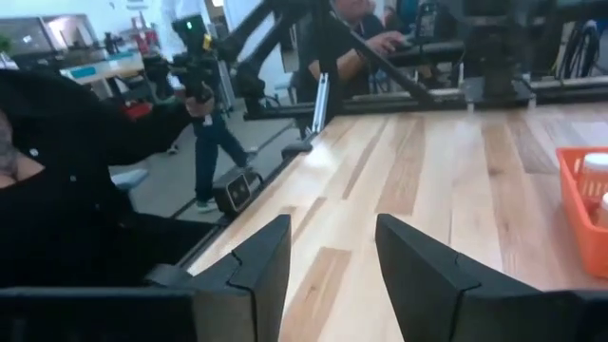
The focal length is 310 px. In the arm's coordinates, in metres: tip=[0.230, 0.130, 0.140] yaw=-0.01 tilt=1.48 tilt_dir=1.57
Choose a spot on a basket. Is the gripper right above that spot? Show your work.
Basket: pixel (581, 204)
Going straight down, the gripper lands: below the image
Offset right in the image ≈ 0.204 m
Offset up in the image ≈ 0.124 m
Image right, in the arm's axes = (cos(yaw), sin(yaw)) = (cos(-0.01), sin(-0.01)) = (1.000, -0.010)
Image up, in the arm's axes = (-sin(yaw), cos(yaw)) = (0.010, 1.000)
Move = offset right × image right + offset up × image up = 0.204 × (1.000, -0.010) + 0.124 × (0.010, 1.000) = (0.205, 0.122) m
Target = tip + move = (0.230, 0.130) + (0.205, 0.122) = (0.435, 0.252) m
Distance to move = √(0.205² + 0.122²) = 0.239 m
Lined up (within 0.02 m)? 0.239 ≥ 0.02, so no
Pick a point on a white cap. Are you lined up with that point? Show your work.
White cap: pixel (590, 164)
Going straight down, the gripper lands: below the image
Offset right in the image ≈ 0.247 m
Offset up in the image ≈ 0.173 m
Image right, in the arm's axes = (cos(yaw), sin(yaw)) = (cos(-0.01), sin(-0.01)) = (1.000, -0.010)
Image up, in the arm's axes = (-sin(yaw), cos(yaw)) = (0.010, 1.000)
Move = offset right × image right + offset up × image up = 0.247 × (1.000, -0.010) + 0.173 × (0.010, 1.000) = (0.249, 0.171) m
Target = tip + move = (0.230, 0.130) + (0.249, 0.171) = (0.479, 0.301) m
Distance to move = √(0.249² + 0.171²) = 0.302 m
Lined up (within 0.02 m)? 0.302 ≥ 0.02, so no
